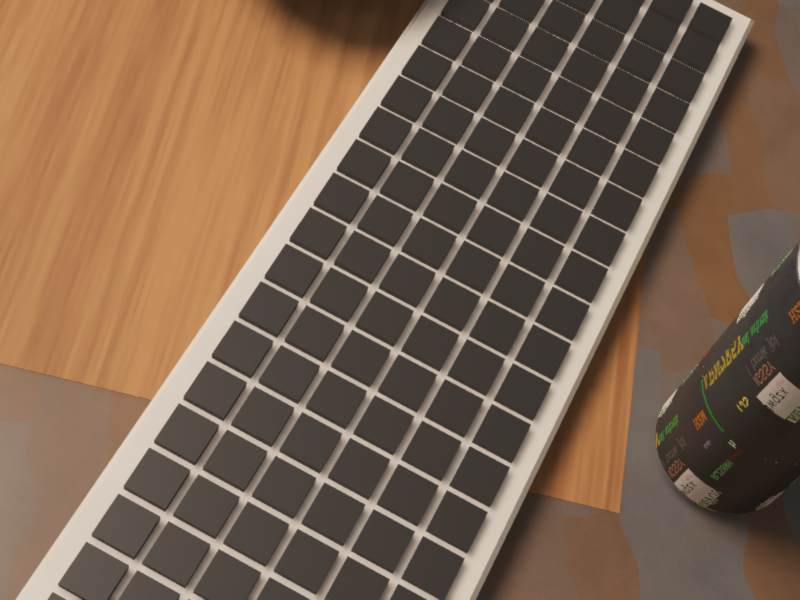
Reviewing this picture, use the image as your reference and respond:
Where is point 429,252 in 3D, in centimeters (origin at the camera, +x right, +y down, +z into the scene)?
(1.1, -1.8, 50.9)

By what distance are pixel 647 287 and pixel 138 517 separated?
22.3cm

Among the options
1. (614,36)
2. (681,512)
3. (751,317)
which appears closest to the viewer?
(751,317)

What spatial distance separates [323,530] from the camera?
448 millimetres

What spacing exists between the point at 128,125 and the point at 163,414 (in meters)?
0.133

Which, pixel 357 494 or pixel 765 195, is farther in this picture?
pixel 765 195

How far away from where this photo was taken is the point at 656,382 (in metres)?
0.518

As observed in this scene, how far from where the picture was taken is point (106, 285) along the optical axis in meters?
0.498

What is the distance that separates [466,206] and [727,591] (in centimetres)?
17.3

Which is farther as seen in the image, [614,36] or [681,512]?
[614,36]

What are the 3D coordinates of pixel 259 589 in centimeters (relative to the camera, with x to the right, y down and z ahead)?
(-4.6, 9.4, 43.8)

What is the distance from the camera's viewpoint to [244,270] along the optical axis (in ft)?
1.624

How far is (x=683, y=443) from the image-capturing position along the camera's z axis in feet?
1.565

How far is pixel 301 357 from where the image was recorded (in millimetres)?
478

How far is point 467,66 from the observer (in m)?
0.558

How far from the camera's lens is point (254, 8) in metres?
0.573

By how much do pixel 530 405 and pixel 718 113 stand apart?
0.185 m

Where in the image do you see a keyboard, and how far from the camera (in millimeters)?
(410, 315), 494 millimeters
